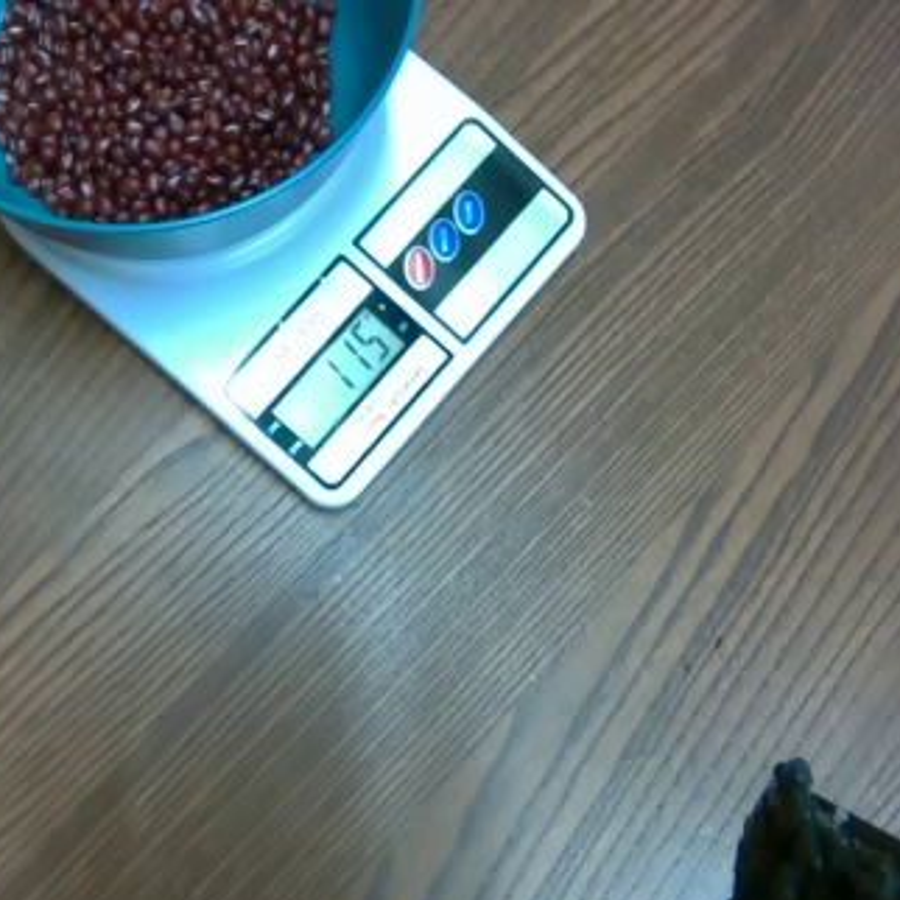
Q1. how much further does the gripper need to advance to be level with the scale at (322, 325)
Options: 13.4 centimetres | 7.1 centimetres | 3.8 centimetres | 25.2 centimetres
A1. 25.2 centimetres

